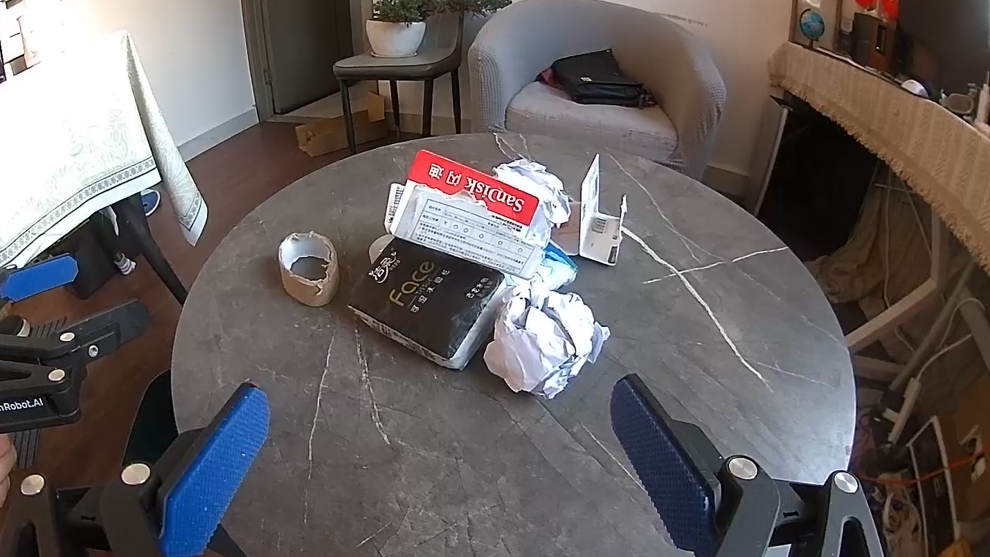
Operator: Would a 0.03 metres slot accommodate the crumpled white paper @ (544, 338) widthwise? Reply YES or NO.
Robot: NO
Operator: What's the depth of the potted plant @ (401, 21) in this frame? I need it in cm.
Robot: About 129.0 centimetres from the camera.
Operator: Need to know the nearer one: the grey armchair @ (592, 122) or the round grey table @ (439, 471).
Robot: The round grey table, it seems.
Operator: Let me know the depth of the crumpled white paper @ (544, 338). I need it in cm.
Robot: Roughly 18.2 centimetres.
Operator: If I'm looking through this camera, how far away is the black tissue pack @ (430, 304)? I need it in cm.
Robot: 20.8 centimetres, roughly.
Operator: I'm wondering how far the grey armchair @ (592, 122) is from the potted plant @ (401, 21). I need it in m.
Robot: About 0.745 metres apart.
